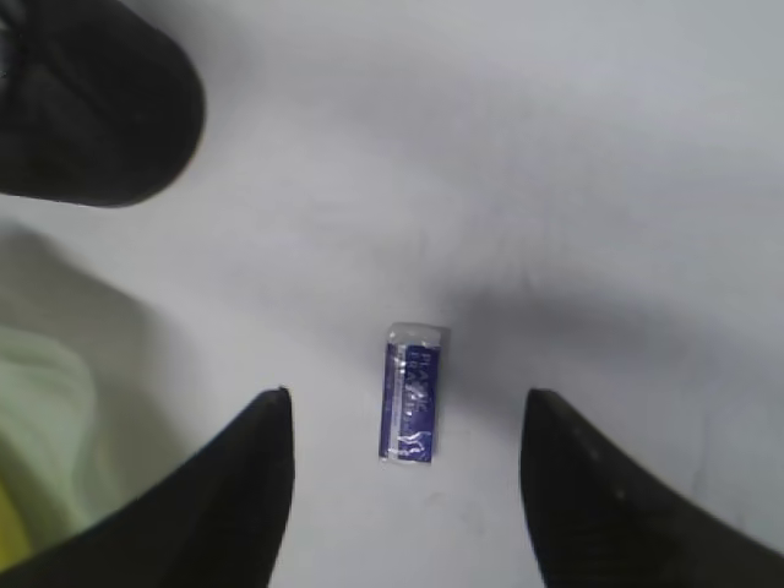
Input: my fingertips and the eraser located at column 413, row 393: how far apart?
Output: 0.114 m.
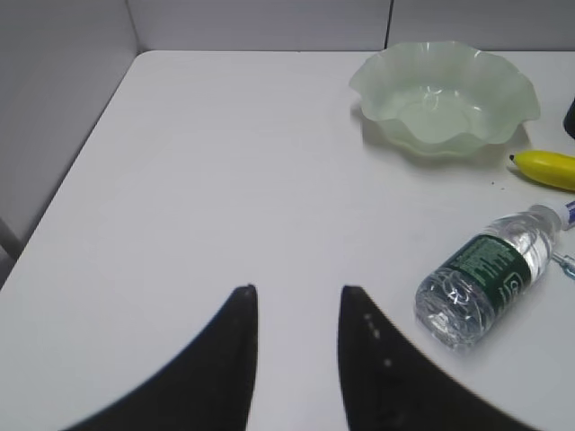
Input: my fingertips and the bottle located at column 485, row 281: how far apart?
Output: 0.269 m.
